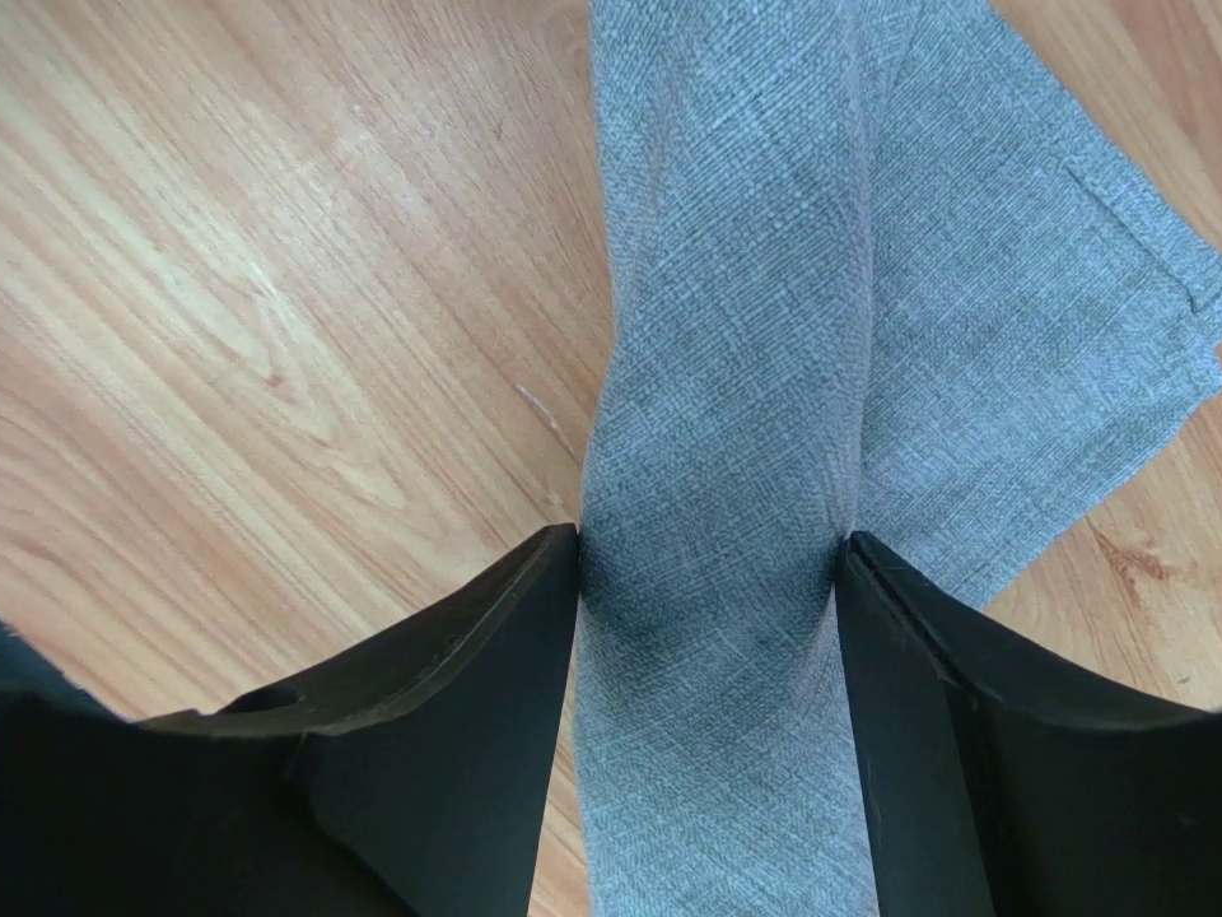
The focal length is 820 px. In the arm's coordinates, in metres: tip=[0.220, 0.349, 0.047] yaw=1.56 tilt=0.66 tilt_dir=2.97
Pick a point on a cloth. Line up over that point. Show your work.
Cloth: pixel (928, 307)
Where the gripper would land: (703, 550)
Gap right in the picture: about 0.050 m
Gap up in the picture: about 0.042 m
Picture right, in the arm's axes = (cos(yaw), sin(yaw)) = (cos(1.56), sin(1.56)) = (0.011, 1.000)
Picture up, in the arm's axes = (-sin(yaw), cos(yaw)) = (-1.000, 0.011)
Move = gap right * picture right + gap up * picture up = 0.050 * (0.011, 1.000) + 0.042 * (-1.000, 0.011) = (-0.041, 0.050) m
New position = tip + move = (0.220, 0.349) + (-0.041, 0.050) = (0.179, 0.399) m
Length of the move = sqrt((-0.041)^2 + 0.050^2) = 0.065 m
Already lined up (within 0.02 m)? 0.065 >= 0.02, so no
